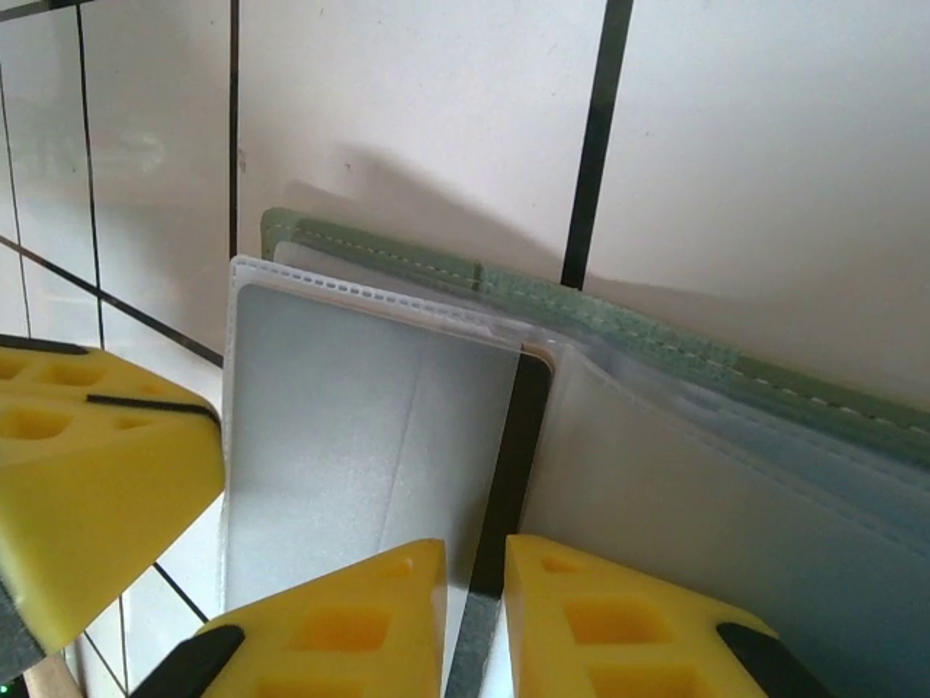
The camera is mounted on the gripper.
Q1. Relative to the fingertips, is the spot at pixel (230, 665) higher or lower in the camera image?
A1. Lower.

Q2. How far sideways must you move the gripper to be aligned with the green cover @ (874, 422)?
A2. Right by 4.5 centimetres.

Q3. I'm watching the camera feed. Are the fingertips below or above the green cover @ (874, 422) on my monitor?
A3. Below.

